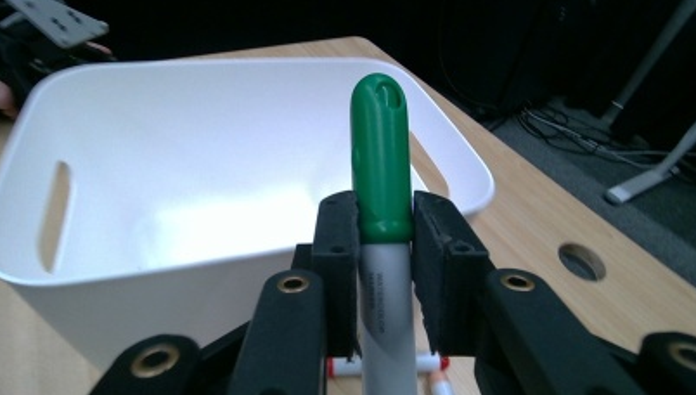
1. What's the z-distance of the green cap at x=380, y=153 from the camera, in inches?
4.0 in
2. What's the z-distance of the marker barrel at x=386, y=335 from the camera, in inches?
3.7 in
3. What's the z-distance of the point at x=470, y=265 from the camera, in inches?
2.9 in
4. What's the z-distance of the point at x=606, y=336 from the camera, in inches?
13.0 in
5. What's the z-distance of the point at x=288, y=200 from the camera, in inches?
15.1 in
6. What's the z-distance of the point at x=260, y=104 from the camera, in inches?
12.4 in
